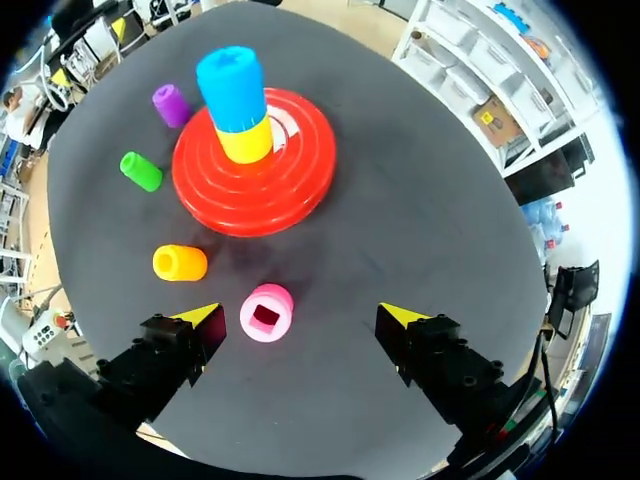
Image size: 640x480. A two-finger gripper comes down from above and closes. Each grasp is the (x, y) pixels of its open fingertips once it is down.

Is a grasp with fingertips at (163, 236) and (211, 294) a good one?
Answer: Yes

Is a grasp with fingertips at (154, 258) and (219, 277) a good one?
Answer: Yes

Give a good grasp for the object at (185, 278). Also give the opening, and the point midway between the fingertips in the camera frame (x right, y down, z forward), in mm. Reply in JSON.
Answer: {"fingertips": [[184, 293], [187, 233]], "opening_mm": 51, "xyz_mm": [-105, 25, 158]}

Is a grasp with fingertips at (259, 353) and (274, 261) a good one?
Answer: Yes

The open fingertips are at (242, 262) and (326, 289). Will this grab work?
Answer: No

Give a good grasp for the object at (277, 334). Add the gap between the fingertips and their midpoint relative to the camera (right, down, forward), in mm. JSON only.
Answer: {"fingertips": [[240, 289], [300, 326]], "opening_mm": 56, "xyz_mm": [-29, 59, 156]}

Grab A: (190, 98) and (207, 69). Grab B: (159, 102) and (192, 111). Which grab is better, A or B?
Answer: B

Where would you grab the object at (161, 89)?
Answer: [[156, 122], [191, 95]]

